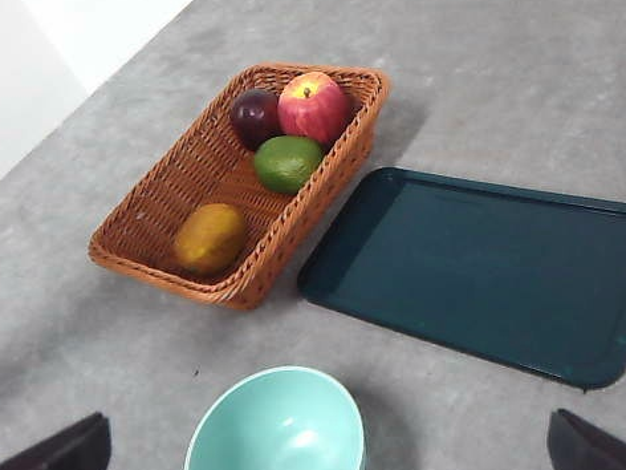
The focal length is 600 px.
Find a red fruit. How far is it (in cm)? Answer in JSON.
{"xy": [313, 108], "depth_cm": 55.6}
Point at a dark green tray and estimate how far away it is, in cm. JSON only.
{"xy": [532, 280], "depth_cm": 45.3}
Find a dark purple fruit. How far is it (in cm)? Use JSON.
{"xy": [255, 121], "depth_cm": 59.6}
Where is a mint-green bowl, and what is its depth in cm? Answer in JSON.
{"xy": [275, 460], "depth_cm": 42.4}
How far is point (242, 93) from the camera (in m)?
0.616
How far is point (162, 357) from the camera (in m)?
0.525
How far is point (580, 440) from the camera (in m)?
0.108
